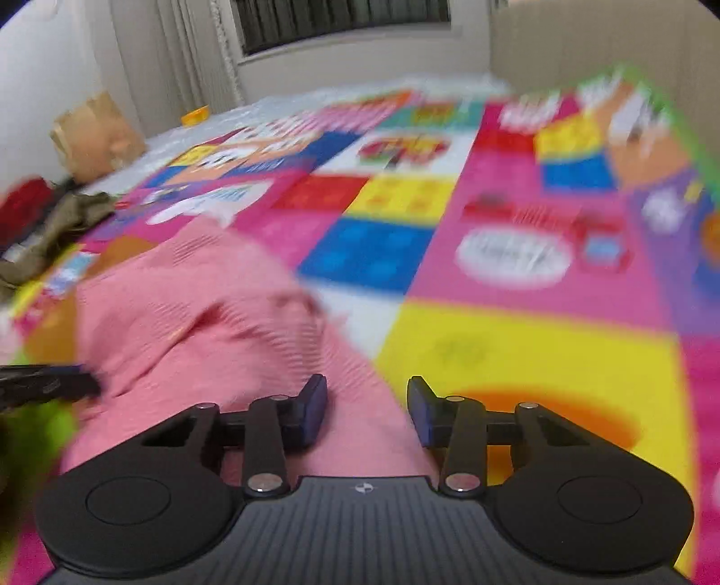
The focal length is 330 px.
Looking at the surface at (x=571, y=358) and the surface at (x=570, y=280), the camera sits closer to the surface at (x=571, y=358).
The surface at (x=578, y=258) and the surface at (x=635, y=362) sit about 0.101 metres from each other.
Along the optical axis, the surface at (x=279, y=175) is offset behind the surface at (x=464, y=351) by 0.229 metres.
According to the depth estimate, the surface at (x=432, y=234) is 0.278 metres from the camera.
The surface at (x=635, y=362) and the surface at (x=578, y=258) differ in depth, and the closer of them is the surface at (x=635, y=362).
